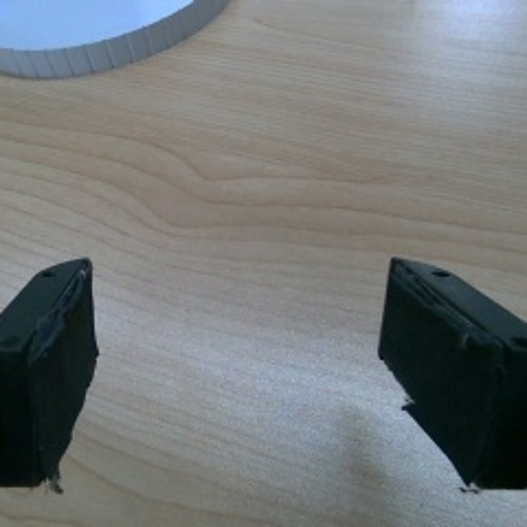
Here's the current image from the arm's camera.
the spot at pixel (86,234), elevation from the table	0.000 meters
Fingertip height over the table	0.038 meters
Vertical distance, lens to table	0.136 meters
